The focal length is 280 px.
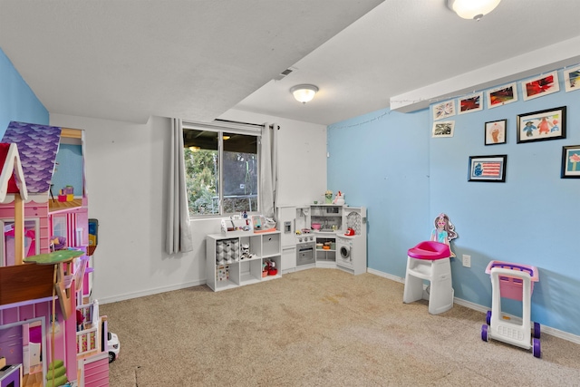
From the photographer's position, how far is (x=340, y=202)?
4.65 metres

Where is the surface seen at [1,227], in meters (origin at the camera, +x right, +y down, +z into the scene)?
(-1.09, 0.13, 1.07)

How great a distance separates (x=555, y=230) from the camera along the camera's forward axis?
2.49 m

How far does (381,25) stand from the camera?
2.05m

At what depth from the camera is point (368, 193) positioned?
437 centimetres

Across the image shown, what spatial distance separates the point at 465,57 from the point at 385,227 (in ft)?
7.67

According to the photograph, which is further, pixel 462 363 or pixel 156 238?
pixel 156 238

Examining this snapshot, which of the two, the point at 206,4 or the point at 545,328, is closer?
the point at 206,4

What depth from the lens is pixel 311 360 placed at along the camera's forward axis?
212 centimetres

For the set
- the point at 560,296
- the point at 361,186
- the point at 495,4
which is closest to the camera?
the point at 495,4

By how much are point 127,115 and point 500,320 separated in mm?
4040

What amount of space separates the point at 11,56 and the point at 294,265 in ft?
12.4

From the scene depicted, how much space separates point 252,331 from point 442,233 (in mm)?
2339

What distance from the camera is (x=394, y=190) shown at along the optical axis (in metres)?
4.00

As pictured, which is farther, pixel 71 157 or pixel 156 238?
pixel 156 238

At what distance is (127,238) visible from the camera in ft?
11.0

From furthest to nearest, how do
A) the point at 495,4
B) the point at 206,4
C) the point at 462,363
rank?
1. the point at 462,363
2. the point at 495,4
3. the point at 206,4

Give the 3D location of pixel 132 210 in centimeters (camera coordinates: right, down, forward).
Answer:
(-188, 21, 338)

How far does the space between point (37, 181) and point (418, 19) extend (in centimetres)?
240

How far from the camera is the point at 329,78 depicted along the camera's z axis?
2994 mm

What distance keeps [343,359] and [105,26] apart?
8.23ft

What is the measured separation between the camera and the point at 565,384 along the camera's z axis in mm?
1853

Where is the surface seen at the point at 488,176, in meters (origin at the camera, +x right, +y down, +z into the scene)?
(2.04, -0.18, 2.91)
